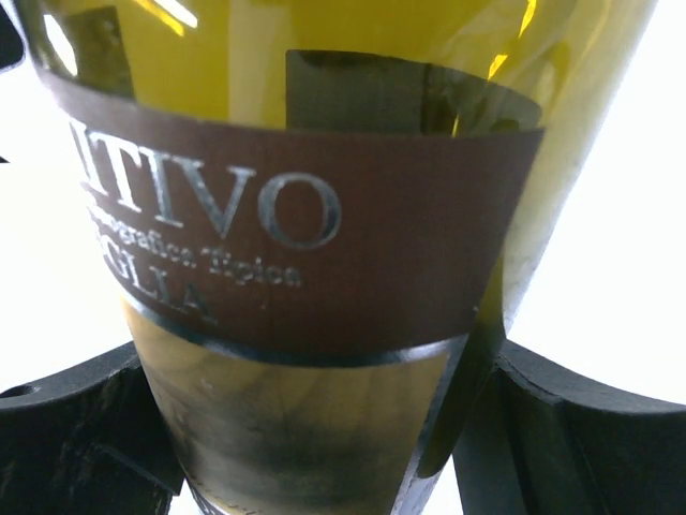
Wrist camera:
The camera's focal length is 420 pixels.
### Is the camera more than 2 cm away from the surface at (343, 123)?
Yes

